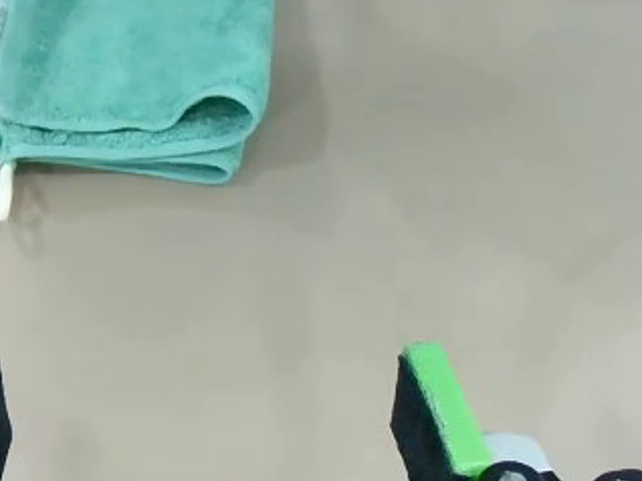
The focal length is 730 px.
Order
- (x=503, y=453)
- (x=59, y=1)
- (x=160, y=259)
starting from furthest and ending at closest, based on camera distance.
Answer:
(x=59, y=1)
(x=160, y=259)
(x=503, y=453)

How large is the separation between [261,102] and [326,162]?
5.2 cm

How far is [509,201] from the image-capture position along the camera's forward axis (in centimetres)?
41.1

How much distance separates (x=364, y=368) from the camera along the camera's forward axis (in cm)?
36.3

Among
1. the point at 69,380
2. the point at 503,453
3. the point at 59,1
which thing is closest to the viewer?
the point at 503,453

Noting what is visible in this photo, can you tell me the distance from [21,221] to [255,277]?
0.421 feet

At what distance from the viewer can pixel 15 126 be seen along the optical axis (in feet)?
1.195

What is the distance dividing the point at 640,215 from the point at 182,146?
275mm

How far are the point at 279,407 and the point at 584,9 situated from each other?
341mm

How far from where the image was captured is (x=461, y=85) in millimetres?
436

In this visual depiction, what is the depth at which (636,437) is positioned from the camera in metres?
0.368

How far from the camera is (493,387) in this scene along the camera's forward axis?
1.209 feet

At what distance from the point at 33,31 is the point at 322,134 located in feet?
0.576

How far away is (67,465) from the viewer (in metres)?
0.324

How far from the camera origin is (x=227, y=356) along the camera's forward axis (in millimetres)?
356

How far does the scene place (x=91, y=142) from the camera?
1.211 ft

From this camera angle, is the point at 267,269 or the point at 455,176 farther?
the point at 455,176

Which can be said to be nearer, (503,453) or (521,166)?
(503,453)

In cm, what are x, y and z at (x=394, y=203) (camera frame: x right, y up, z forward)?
(4.1, 2.0, 40.0)

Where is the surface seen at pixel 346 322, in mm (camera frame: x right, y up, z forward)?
(13, -41, 371)

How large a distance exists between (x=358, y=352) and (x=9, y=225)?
0.639ft

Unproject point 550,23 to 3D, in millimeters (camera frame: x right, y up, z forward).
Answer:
(159, 142, 467)

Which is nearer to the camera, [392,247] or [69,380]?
[69,380]
